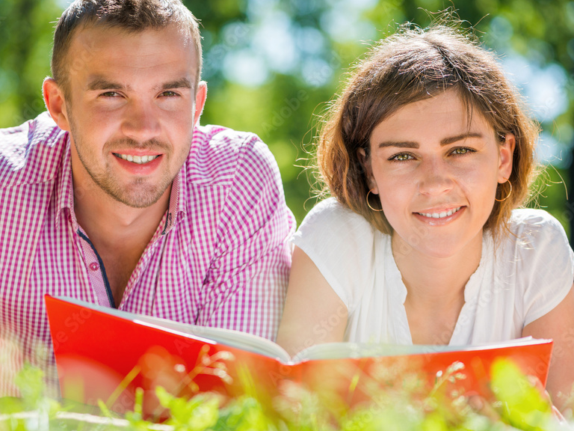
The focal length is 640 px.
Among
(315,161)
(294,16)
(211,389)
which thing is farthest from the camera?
(294,16)

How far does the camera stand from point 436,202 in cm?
212

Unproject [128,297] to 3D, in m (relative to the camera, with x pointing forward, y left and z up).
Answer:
(2.35, 0.59, -0.30)

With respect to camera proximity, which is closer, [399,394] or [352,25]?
[399,394]

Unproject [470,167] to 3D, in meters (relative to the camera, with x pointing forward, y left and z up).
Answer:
(2.14, -0.60, 0.16)

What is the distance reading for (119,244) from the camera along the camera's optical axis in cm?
248

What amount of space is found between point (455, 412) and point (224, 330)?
1.87 ft

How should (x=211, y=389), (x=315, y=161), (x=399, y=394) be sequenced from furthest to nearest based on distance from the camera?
(x=315, y=161)
(x=211, y=389)
(x=399, y=394)

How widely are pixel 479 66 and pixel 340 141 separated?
0.56 meters

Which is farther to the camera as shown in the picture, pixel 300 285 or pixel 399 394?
pixel 300 285

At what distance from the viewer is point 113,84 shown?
218 centimetres

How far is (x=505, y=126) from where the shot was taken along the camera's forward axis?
2.32 meters

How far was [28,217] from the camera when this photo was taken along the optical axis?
227 centimetres

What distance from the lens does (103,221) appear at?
8.02 feet

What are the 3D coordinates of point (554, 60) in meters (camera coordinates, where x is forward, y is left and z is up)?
(9.30, -3.80, 2.21)

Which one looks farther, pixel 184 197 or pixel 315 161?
pixel 315 161

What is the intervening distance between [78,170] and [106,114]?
12.0 inches

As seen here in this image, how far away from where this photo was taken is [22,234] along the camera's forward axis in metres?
2.25

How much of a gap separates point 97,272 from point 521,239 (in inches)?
62.6

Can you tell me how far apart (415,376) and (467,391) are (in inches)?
14.7

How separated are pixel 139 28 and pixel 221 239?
0.82 m

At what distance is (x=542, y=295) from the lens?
2336 millimetres

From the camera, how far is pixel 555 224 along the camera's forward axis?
2463mm
